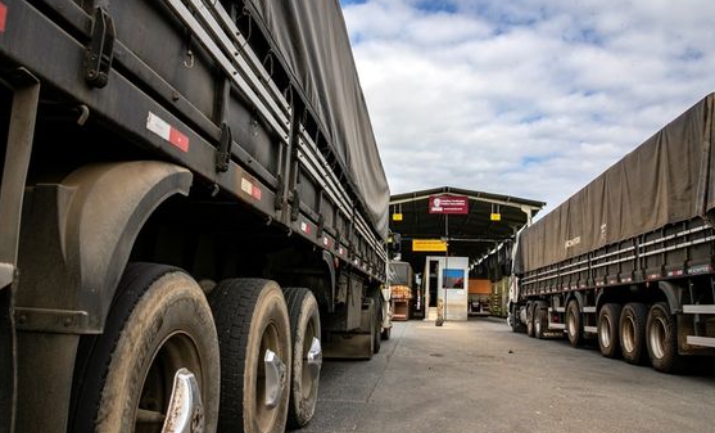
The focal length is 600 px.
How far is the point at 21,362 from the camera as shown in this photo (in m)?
1.68

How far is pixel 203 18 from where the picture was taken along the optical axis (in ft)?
8.14

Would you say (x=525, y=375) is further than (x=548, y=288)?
No

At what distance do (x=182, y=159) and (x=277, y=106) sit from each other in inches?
54.3

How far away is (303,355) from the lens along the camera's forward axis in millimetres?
4826

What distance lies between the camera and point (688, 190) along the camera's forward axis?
27.8ft

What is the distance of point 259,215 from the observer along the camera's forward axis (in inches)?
135

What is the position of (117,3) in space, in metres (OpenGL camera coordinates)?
(-0.79, 0.70, -1.96)

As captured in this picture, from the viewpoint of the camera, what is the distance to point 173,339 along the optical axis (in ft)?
8.10

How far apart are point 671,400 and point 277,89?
5876 mm

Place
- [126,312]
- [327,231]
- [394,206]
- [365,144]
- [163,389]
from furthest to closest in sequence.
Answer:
[394,206] → [365,144] → [327,231] → [163,389] → [126,312]

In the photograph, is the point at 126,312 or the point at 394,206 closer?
the point at 126,312

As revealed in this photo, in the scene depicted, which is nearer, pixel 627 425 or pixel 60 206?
pixel 60 206

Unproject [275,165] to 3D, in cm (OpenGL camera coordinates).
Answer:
(-51, 32, -374)

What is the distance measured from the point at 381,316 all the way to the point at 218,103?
965cm

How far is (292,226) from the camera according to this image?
4013 mm

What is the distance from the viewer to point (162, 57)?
228 cm

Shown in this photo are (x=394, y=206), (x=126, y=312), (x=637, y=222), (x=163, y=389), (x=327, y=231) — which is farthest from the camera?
(x=394, y=206)

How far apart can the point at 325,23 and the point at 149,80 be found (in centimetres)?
284

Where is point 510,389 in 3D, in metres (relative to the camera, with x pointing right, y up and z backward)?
(1.84, -2.09, -7.35)

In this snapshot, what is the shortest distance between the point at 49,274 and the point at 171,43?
1.07 meters

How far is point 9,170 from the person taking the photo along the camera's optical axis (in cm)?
153

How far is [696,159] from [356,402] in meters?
5.77
